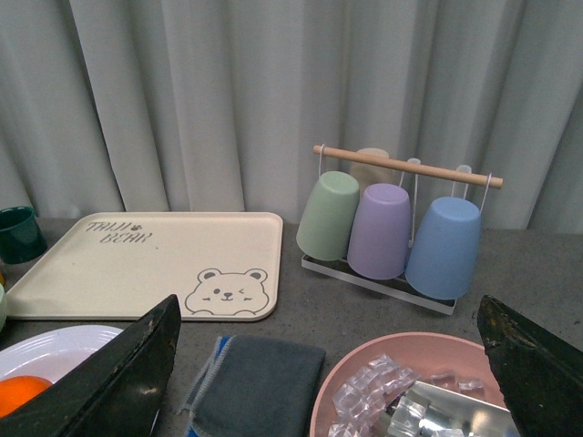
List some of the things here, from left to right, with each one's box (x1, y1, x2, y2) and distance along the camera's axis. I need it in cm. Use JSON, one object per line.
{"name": "white plate", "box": [0, 325, 122, 383], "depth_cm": 41.6}
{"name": "green cup", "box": [0, 207, 47, 264], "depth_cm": 58.3}
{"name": "gray curtain", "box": [0, 0, 583, 233], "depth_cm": 56.8}
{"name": "beige bear tray", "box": [7, 212, 282, 321], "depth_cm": 57.9}
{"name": "dark gray cloth", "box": [185, 335, 325, 437], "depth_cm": 37.2}
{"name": "green cup", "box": [296, 171, 360, 261], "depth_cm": 48.6}
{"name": "cup drying rack", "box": [302, 145, 503, 315], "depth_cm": 51.1}
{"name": "pink bowl", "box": [310, 332, 506, 437], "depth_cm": 33.5}
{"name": "clear plastic ice cube", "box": [346, 366, 378, 393], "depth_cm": 31.5}
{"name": "purple cup", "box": [347, 183, 411, 279], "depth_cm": 43.7}
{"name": "clear plastic ice cube", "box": [368, 354, 401, 372], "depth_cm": 32.5}
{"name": "clear plastic ice cube", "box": [383, 367, 422, 394], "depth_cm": 31.7}
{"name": "clear plastic ice cube", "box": [388, 396, 425, 437], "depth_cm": 28.6}
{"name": "blue cup", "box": [404, 197, 481, 300], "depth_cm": 41.2}
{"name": "clear plastic ice cube", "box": [430, 370, 457, 391], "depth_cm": 32.2}

